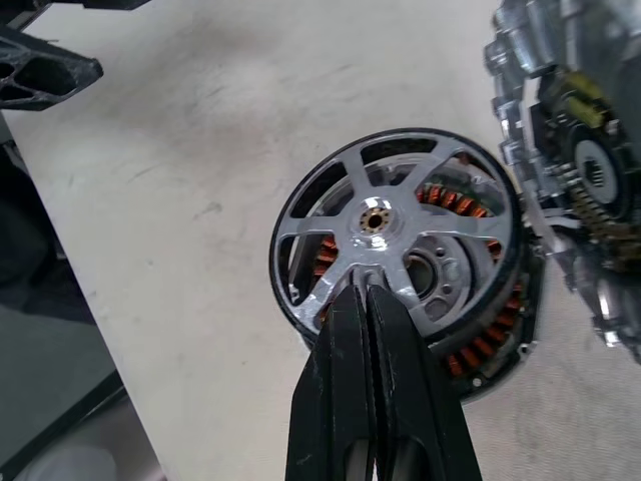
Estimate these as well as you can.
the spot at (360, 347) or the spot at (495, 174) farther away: spot at (495, 174)
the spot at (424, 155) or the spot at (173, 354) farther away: spot at (173, 354)
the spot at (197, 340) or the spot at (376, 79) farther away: spot at (376, 79)
